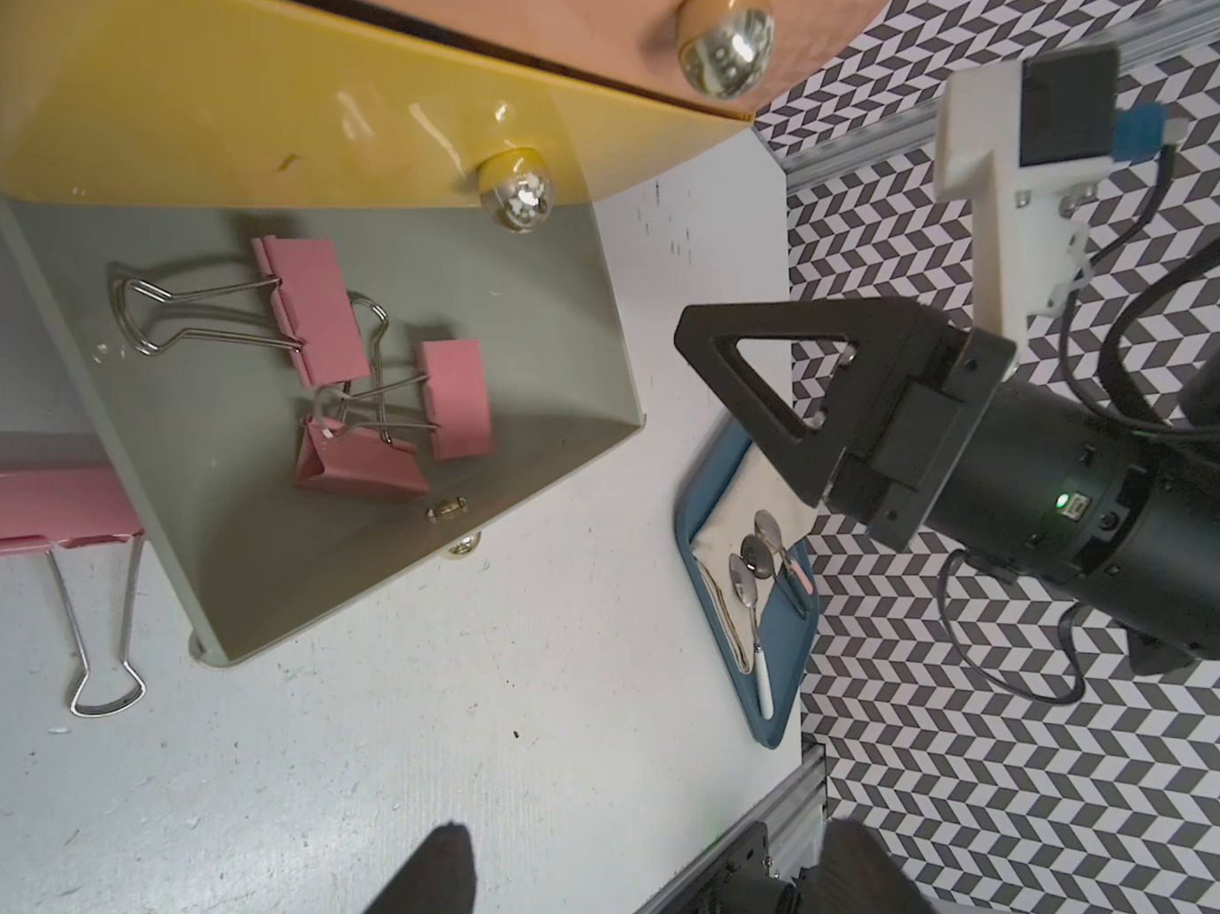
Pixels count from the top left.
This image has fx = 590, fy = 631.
<question>The blue tray at pixel (784, 631): which way does the pink clip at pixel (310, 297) have to move to get there, right or left?</question>
<answer>right</answer>
<question>Using the blue tray at pixel (784, 631) as the anchor, which vertical direction in the image is the pink clip? Answer up or down.</question>
<answer>up</answer>
<question>Which way does the blue tray at pixel (784, 631) need to move relative to the camera to reach the bottom drawer at pixel (535, 319), farther or closer?</question>
<answer>closer</answer>
<question>Which way, closer to the camera or farther from it, must the blue tray at pixel (784, 631) be carried to arrive at the pink clip?</question>
<answer>closer</answer>
<question>Hey, can you tell me if the pink clip is narrower than 7 centimetres? True or false?</question>
<answer>true</answer>
<question>Which side of the blue tray at pixel (784, 631) is the bottom drawer at pixel (535, 319) on in the image, left or right?</question>
<answer>left</answer>
